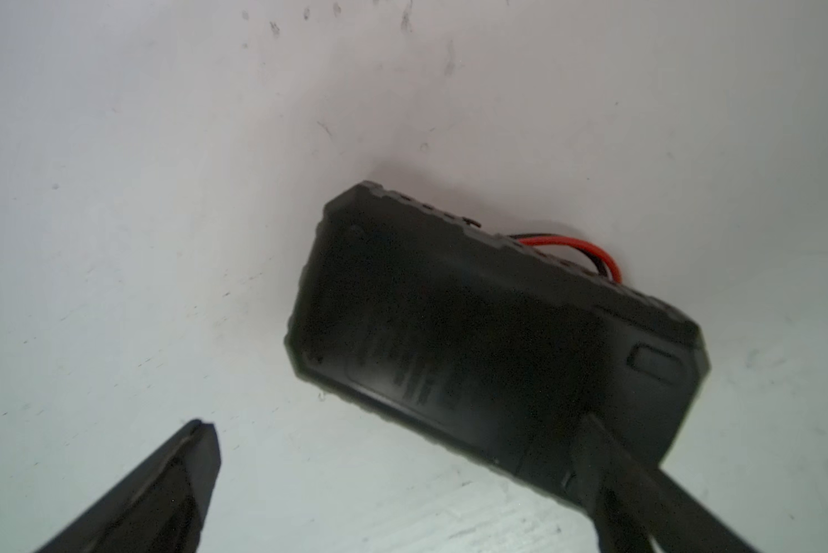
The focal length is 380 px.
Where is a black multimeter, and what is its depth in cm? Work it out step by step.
Pixel: (463, 333)
Edges: (495, 469), (617, 266)
Size in the image = sqrt((617 - 495)^2 + (469 - 266)^2) = 237 px
Actual size: about 7.9 cm
Depth = focal length * actual size / size in the image = 380 * 7.9 / 237 = 12.7 cm
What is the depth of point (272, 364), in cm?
16.9
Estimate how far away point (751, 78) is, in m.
0.137
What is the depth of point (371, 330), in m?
0.122
